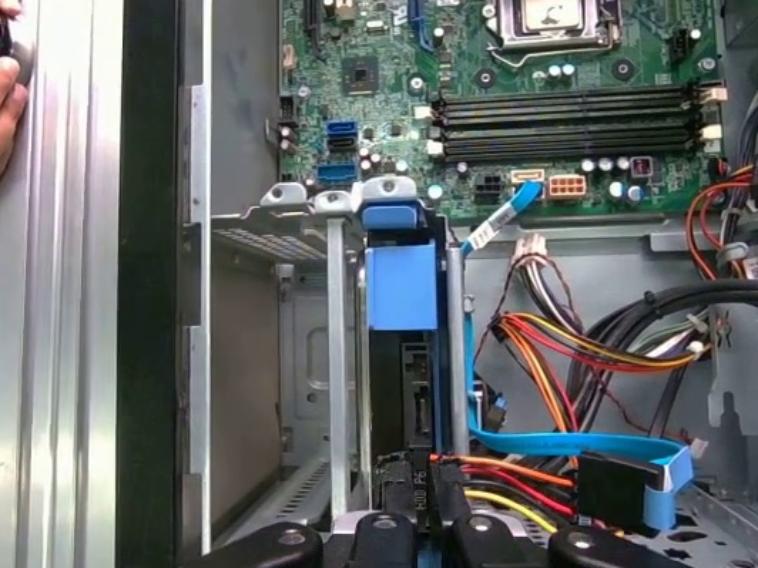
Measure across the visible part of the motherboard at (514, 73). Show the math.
Real size ≈ 24.8 cm
Endpoints: (282, 73), (718, 73)
Apparent size = 718 − 282 = 436 px
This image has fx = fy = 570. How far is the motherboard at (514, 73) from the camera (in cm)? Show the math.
Depth = focal length × real size ÷ apparent size = 570 × 24.8 ÷ 436 = 32.4 cm
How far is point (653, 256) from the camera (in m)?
0.316
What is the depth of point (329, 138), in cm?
32.8
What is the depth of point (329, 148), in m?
0.330
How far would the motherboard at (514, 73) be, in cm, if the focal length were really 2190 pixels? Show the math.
Depth = focal length × real size ÷ apparent size = 2190 × 24.8 ÷ 436 = 124.6 cm
